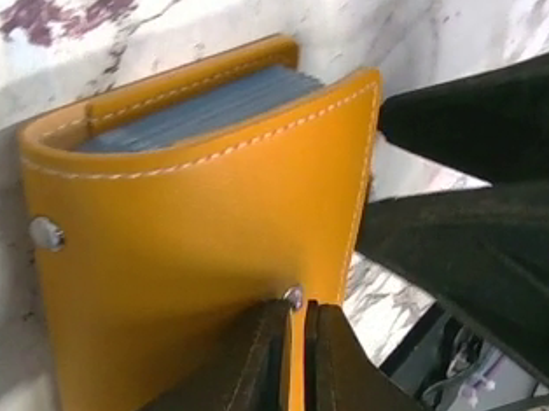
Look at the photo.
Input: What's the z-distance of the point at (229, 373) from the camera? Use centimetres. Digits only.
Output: 10.1
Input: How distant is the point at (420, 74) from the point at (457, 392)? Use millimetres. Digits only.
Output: 307
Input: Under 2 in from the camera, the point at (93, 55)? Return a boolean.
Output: False
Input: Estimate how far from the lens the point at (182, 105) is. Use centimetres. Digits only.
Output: 13.5
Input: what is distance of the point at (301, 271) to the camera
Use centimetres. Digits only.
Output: 15.3
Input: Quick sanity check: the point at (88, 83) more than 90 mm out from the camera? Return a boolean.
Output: True
